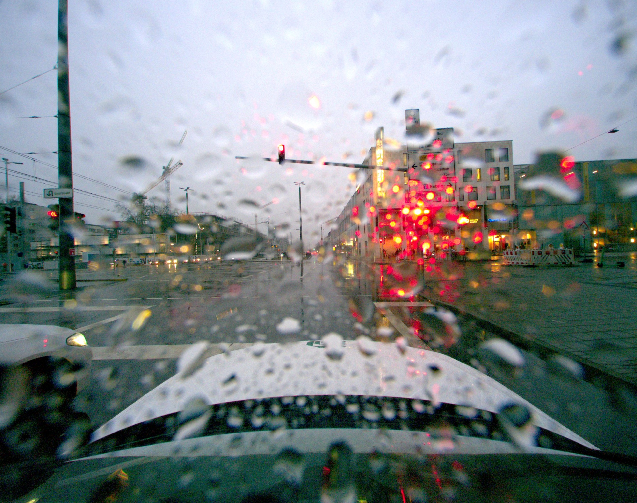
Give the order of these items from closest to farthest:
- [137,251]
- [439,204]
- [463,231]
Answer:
1. [439,204]
2. [463,231]
3. [137,251]

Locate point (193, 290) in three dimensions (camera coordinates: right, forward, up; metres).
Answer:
(-5.16, 9.47, -1.59)

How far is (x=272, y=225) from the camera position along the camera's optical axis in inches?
1545

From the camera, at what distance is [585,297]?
6.14 m

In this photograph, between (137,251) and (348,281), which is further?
(137,251)

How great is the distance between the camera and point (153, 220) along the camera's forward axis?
243ft

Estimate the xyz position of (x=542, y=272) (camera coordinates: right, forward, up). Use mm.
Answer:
(13765, 14922, -1378)

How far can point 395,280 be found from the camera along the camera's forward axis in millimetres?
11895

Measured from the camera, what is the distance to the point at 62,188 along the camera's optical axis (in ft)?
32.7

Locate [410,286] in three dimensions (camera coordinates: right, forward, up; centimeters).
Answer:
(357, 968, -147)

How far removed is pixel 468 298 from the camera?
6814 millimetres

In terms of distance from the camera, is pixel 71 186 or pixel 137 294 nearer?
pixel 137 294

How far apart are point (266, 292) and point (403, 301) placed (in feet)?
15.5

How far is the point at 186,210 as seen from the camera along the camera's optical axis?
152 feet

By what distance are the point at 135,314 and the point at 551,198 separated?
66.0 m

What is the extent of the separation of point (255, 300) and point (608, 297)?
932cm

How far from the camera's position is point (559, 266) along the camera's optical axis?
14643 millimetres

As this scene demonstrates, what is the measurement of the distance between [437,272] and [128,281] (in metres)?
17.2

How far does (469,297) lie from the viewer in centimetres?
706

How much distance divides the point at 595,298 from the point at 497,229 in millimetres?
50527

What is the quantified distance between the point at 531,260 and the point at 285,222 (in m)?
31.7

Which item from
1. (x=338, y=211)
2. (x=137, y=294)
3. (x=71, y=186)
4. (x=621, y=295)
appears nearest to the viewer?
(x=621, y=295)
